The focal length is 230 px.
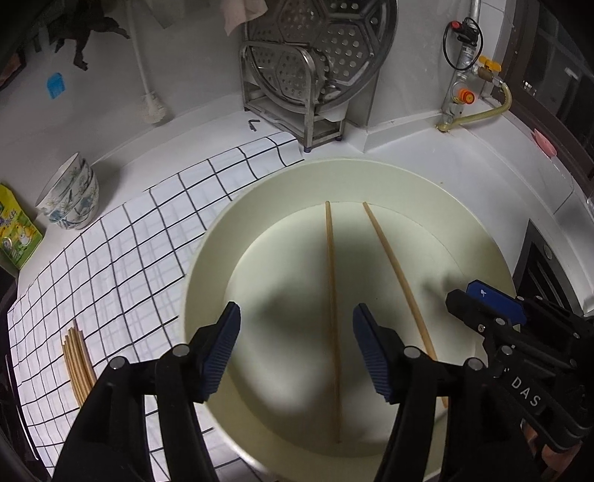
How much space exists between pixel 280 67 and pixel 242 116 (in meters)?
0.160

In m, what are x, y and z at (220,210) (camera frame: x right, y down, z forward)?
(-0.098, -0.040, 0.281)

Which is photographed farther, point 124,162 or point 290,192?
point 124,162

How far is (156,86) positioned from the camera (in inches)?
11.36

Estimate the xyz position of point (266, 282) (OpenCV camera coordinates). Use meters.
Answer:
(-0.027, 0.038, 0.205)

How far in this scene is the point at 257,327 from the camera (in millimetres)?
184

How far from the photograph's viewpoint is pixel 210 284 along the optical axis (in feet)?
0.566

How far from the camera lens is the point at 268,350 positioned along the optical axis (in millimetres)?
173

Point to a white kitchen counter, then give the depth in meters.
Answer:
[429,162], 0.359 meters

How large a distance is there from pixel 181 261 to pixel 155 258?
1.53 inches

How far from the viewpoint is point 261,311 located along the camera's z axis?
0.627 ft

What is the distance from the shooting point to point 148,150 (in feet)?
1.191

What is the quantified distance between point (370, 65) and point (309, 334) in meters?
0.285

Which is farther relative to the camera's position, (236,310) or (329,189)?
(329,189)

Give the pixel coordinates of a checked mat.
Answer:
[121,259]

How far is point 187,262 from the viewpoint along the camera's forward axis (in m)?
0.240

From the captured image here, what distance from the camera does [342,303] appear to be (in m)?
0.197

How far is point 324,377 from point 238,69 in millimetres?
524

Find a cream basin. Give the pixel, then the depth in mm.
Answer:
(207, 252), 165 mm

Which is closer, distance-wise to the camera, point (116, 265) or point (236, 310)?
point (236, 310)
